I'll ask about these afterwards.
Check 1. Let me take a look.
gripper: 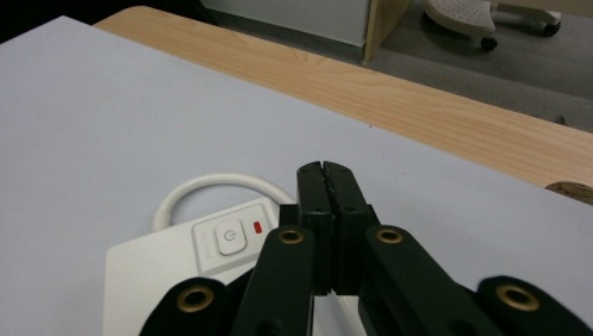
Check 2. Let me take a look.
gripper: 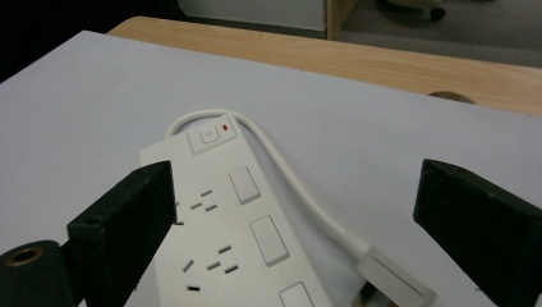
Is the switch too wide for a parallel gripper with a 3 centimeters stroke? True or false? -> False
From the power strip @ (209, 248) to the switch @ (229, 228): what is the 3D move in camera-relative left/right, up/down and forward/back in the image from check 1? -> 0.9 centimeters to the right, 0.8 centimeters up, 0.5 centimeters forward
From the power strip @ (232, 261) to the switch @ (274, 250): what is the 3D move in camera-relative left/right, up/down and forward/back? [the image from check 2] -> 2.4 centimeters to the right, 0.7 centimeters up, 0.0 centimeters back
